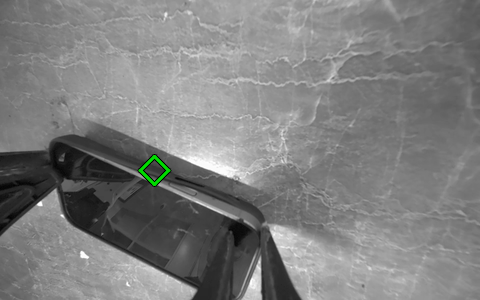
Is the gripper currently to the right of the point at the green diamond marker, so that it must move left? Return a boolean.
true
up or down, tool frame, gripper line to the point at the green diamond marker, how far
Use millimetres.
Move 25 millimeters up.
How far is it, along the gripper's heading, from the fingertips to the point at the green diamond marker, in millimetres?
29 millimeters.
